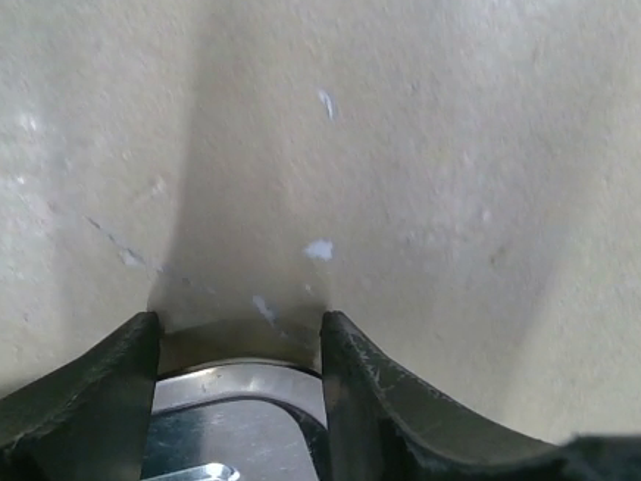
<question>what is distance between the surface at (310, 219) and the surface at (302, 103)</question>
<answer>Approximately 2.9 cm</answer>
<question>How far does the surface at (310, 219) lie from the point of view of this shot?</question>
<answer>Approximately 14.3 cm</answer>
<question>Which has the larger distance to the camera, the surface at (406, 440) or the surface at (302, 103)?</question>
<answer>The surface at (302, 103)</answer>
